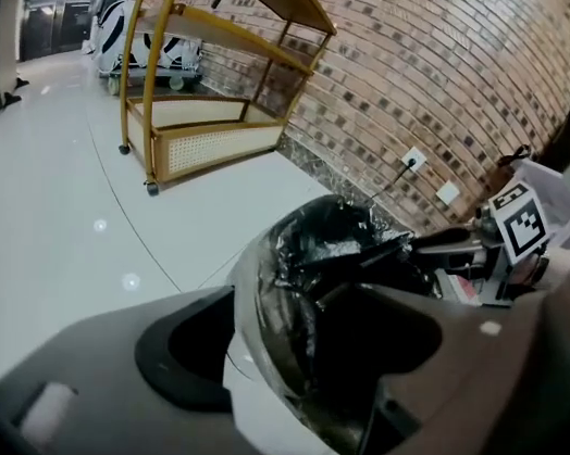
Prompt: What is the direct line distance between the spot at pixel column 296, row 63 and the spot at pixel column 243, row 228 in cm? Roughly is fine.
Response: My estimate is 63 cm.

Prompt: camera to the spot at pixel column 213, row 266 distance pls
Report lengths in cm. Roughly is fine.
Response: It's roughly 38 cm from the lens.

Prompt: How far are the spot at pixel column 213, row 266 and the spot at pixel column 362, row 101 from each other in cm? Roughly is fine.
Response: Around 85 cm, point to point.

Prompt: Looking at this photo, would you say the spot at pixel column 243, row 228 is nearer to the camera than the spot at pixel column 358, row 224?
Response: nope

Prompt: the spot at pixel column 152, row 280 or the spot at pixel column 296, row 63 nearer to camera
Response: Closer: the spot at pixel column 152, row 280

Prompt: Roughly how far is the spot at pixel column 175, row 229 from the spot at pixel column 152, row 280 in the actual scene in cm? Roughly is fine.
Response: 14 cm

